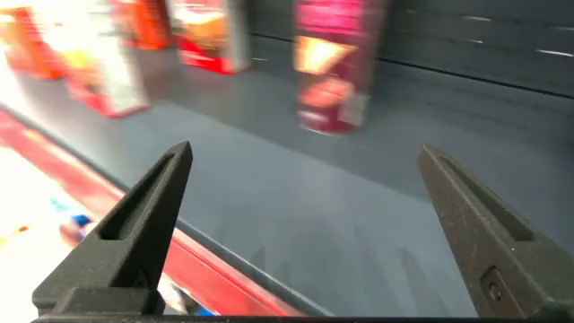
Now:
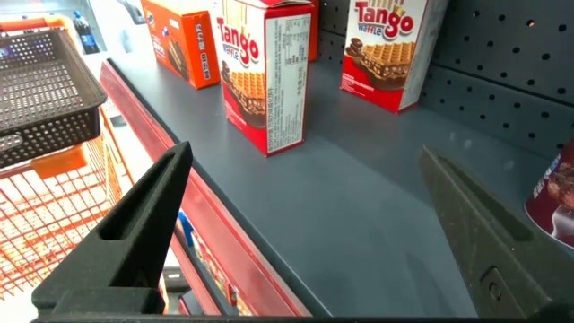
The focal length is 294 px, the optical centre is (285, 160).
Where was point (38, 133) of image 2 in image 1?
out of view
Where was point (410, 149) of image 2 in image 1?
[224, 95]
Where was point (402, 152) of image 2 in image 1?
[217, 97]
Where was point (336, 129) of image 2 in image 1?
[168, 90]
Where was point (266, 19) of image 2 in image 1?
out of view
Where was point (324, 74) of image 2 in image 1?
[166, 54]
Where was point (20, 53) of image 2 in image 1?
out of view
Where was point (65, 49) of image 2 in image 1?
out of view
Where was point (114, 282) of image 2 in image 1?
on the gripper
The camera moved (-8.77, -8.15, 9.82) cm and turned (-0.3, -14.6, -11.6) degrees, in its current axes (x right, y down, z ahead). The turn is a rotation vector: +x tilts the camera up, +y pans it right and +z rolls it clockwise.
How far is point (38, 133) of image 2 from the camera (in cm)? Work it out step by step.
Match in image 1: out of view, so can't triangulate
Depth by eye: about 45.4 cm
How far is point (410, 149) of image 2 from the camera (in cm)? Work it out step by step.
Match in image 1: (224, 95)
Lens distortion: small
Corrected for the turn = (224, 95) rotated by (0.3, 14.6, 11.6) degrees = (313, 91)
Shift in x = 313 - 410 = -97 px
Pixels from centre = 313 - 285 = 28 px
Depth = (focal length * move right - pixels from centre * move ahead) / shift = (294 * (-8.77) - 28 * 9.82) / (-97) = (-2578.38 - 274.96) / (-97) = -2853.34 / (-97) = 29.4 cm
